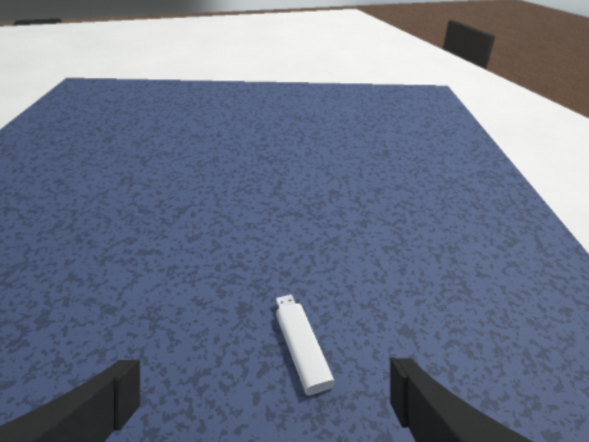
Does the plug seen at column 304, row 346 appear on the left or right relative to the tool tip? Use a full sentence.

To bring the tool in line with the plug seen at column 304, row 346, nudge it right.

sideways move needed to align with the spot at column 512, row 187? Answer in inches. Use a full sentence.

Relative to the jaws, the side-to-side position of the spot at column 512, row 187 is 5.9in to the right.

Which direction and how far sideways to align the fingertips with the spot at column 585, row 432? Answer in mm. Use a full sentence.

Relative to the jaws, the side-to-side position of the spot at column 585, row 432 is 110mm to the right.

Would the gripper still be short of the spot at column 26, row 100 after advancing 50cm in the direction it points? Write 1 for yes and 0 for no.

0

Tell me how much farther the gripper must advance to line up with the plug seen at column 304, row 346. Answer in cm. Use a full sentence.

The axial distance from the jaws to the plug seen at column 304, row 346 is 2.9cm.

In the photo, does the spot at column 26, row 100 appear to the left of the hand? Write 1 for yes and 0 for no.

1

